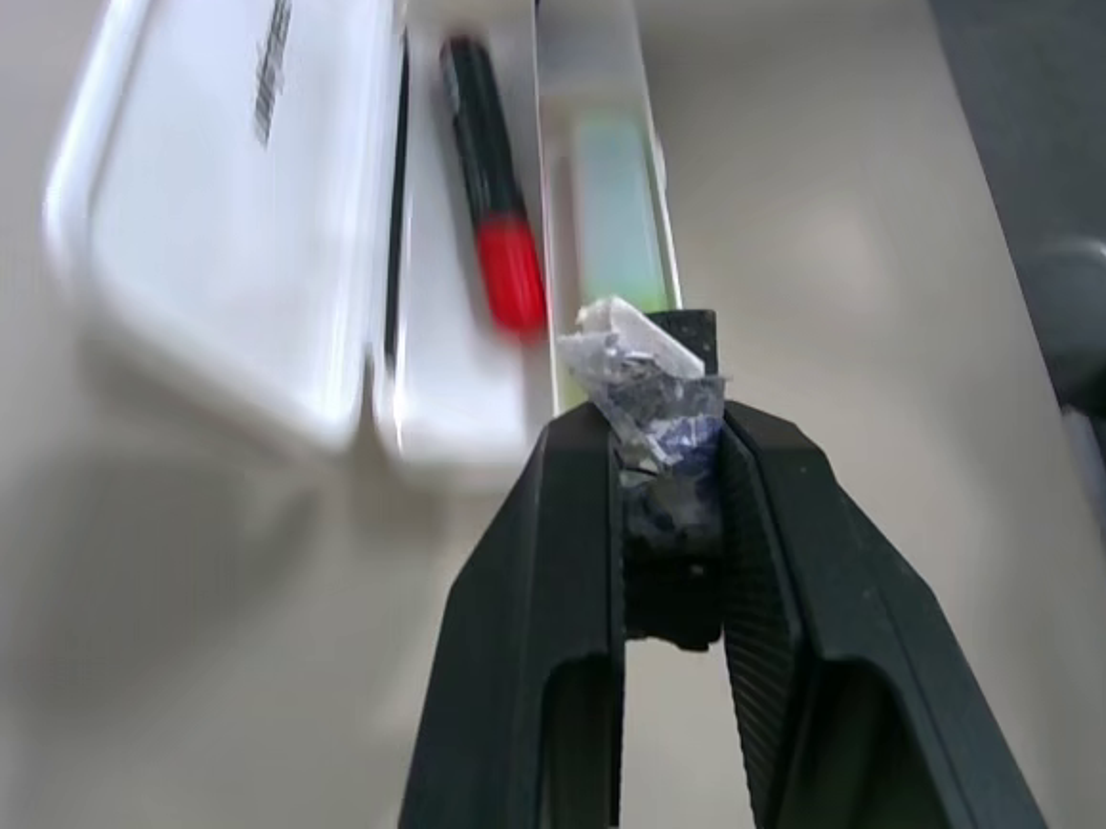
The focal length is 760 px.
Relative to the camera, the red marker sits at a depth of 224 mm.
